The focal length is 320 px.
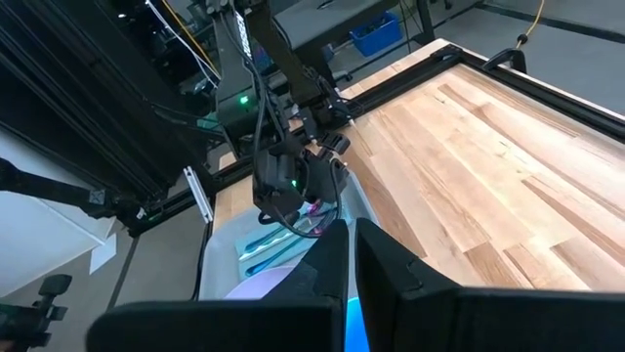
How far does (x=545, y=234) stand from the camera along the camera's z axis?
41.1 centimetres

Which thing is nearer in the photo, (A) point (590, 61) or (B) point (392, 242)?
(B) point (392, 242)

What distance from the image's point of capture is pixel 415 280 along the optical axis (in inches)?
2.46

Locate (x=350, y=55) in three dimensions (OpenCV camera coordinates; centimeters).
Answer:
(32.8, -129.0, 336.3)

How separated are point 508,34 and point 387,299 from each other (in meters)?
2.927

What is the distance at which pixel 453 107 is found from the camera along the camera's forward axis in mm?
678

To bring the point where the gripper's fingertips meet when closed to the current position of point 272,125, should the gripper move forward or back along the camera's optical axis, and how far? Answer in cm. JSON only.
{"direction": "forward", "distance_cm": 29.9}

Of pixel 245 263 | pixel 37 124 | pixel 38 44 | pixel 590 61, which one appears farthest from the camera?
pixel 37 124

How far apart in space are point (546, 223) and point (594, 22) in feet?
8.026

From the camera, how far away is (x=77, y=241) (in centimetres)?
276.2

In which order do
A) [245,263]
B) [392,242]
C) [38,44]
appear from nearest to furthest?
[392,242]
[245,263]
[38,44]

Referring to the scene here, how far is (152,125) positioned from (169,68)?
124.97 inches

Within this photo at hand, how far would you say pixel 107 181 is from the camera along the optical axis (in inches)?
104.55

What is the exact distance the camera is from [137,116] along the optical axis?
0.717m

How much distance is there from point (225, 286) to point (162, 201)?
0.456 metres

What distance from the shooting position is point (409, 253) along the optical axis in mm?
76

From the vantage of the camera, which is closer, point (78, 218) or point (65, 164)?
point (65, 164)

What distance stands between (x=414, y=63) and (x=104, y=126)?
2.480m

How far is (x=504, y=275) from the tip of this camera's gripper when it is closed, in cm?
38.0

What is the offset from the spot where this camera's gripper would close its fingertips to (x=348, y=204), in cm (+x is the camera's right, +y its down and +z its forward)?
(4.4, 3.5, 49.4)

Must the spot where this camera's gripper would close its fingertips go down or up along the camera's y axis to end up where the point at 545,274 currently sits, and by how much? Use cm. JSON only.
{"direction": "down", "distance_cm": 9.9}

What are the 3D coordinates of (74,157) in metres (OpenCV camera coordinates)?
(-1.939, -0.148, 2.481)

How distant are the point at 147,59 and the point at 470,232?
346.2 cm

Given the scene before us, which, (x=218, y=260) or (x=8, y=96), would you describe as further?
(x=8, y=96)

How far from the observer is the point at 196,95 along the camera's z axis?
362.0 cm

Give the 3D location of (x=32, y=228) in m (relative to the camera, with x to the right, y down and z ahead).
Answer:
(-2.367, 0.427, 2.585)

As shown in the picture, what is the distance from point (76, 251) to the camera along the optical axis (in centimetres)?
281.8
